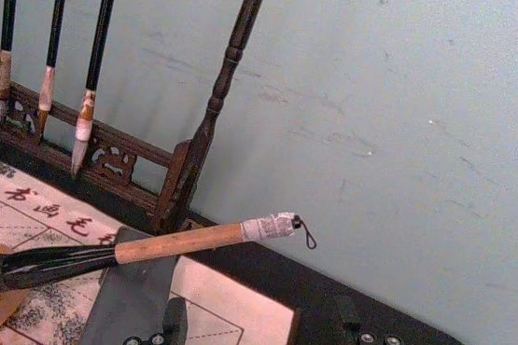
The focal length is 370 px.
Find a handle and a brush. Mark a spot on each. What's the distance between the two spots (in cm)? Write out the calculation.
Handle: pixel (277, 225), depth ≈ 22.0 cm
Brush: pixel (87, 110), depth ≈ 30.4 cm
Gap across the image ≈ 17.4 cm
Depth gap = 30.4 − 22.0 = 8.4 cm
Distance = √(gap across the image² + depth gap²) = √(17.4² + 8.4²) = 19.3 cm
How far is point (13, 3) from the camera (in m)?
0.289
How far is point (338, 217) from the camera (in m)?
0.419
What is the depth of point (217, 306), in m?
0.330
